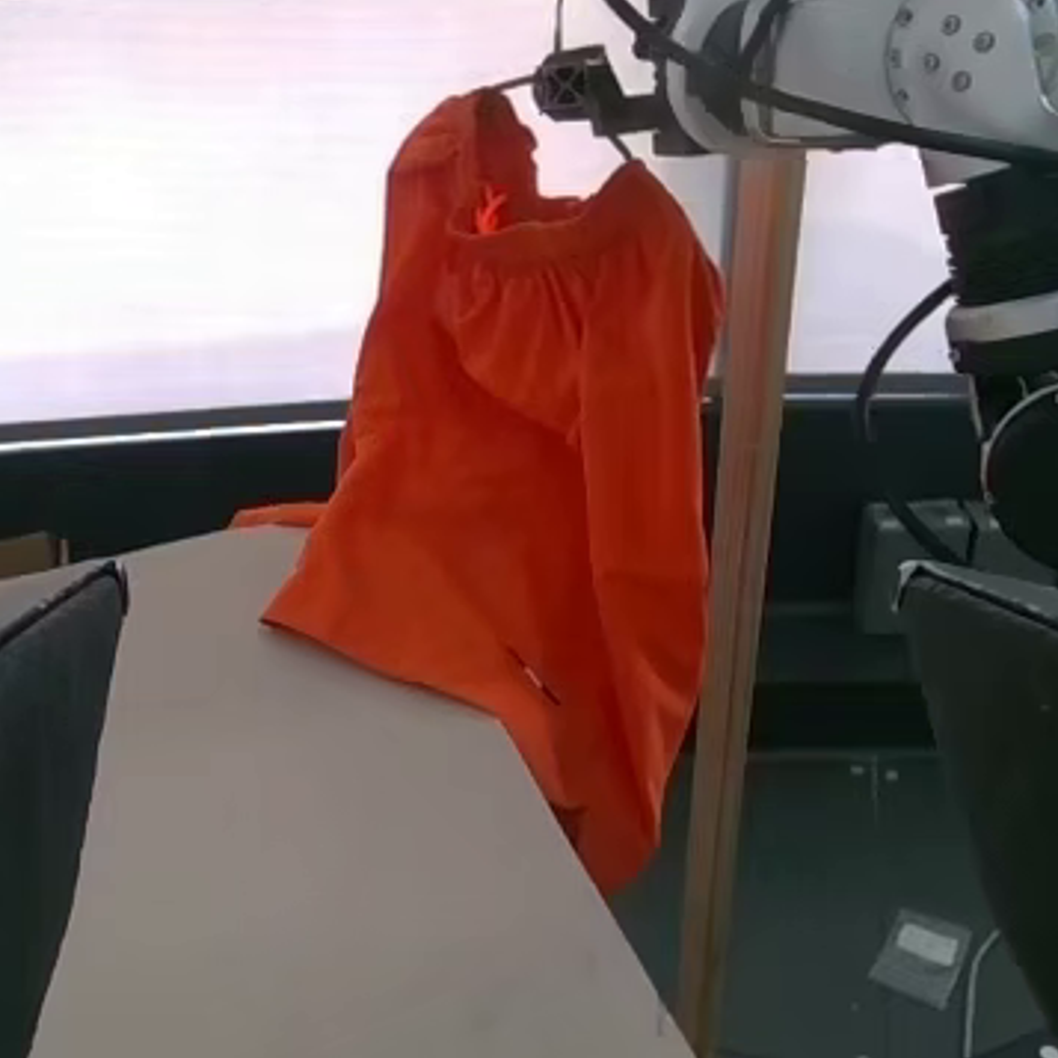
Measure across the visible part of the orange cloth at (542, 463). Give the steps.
Real size ≈ 24.8 cm
Edges: (441, 693), (662, 191)
Apparent size = √((662 − 441)² + (693 − 191)²) = 548 px
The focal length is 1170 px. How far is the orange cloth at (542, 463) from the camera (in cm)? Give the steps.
Distance from the camera = focal length × real size / apparent size = 1170 × 24.8 / 548 = 52.9 cm
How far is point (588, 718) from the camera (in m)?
0.556
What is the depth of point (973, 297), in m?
0.378
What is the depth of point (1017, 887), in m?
0.088
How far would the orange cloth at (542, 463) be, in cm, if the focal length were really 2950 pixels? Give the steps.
Distance from the camera = focal length × real size / apparent size = 2950 × 24.8 / 548 = 133.5 cm
